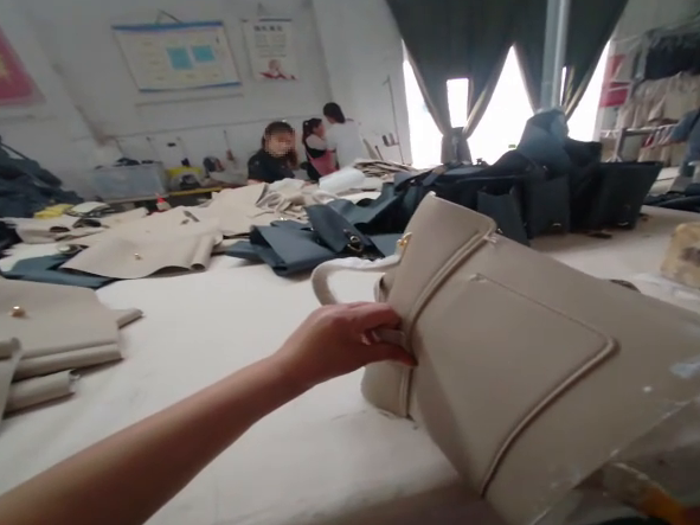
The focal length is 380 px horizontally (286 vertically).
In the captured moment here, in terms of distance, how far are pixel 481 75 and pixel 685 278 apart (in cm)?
774.6

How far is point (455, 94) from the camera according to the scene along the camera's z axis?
7.18 metres

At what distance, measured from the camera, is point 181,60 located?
229.96 inches

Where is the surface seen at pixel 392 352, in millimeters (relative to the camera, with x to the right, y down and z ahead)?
(35, 98, 296)

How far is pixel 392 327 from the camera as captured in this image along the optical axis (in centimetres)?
30.1

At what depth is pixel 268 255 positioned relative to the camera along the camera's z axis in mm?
962

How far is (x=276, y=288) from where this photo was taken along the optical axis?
0.81 m

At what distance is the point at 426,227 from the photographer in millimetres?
309

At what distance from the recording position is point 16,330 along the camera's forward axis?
59.8cm

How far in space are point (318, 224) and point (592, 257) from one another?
611mm

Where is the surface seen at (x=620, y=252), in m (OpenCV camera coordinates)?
(0.563, -0.027, 0.779)

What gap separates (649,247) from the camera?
777 mm

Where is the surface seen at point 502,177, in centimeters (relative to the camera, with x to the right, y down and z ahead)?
(34.7, -25.1, 89.3)

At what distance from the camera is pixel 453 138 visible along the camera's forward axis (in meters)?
7.22
